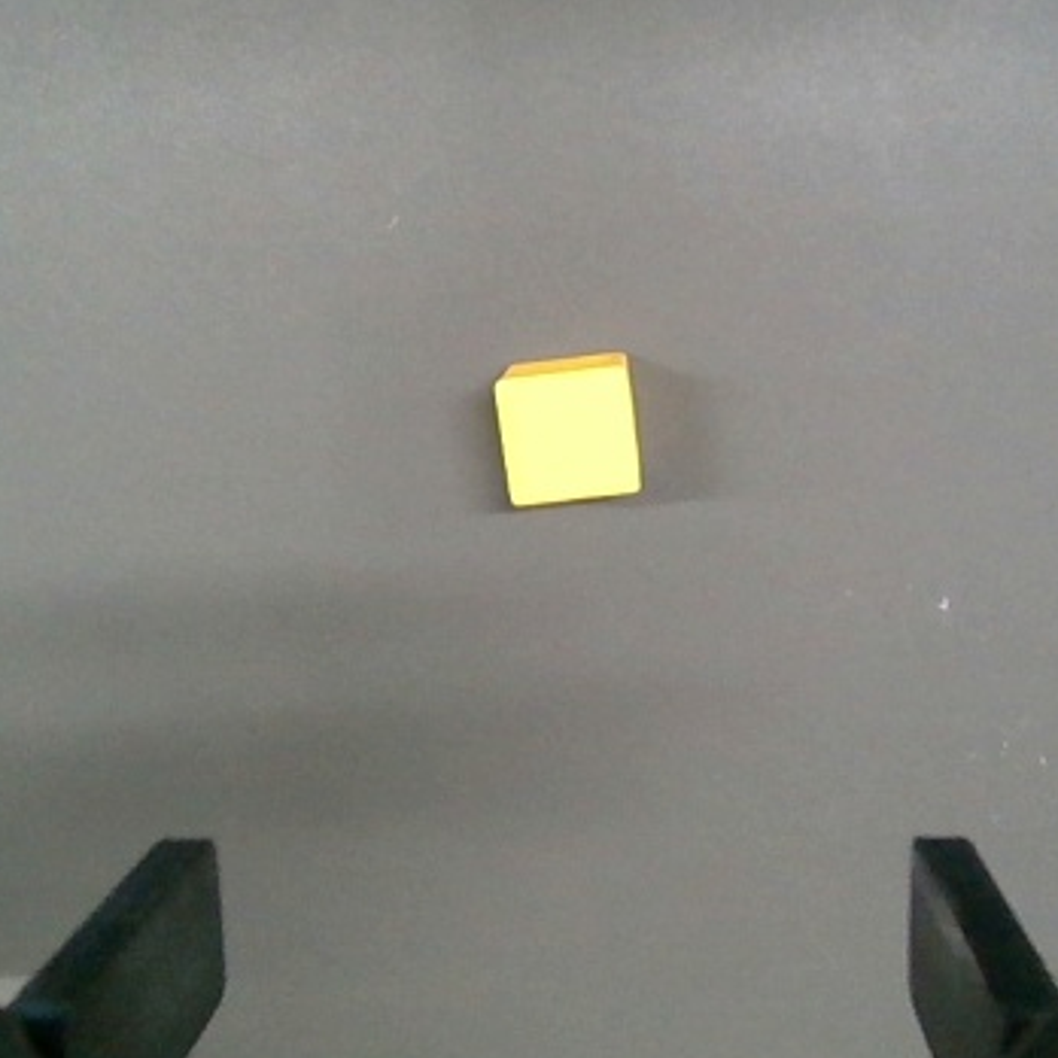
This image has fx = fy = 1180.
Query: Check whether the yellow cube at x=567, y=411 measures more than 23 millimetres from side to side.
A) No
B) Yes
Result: B) Yes
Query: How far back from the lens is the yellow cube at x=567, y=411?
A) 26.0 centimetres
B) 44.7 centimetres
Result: B) 44.7 centimetres
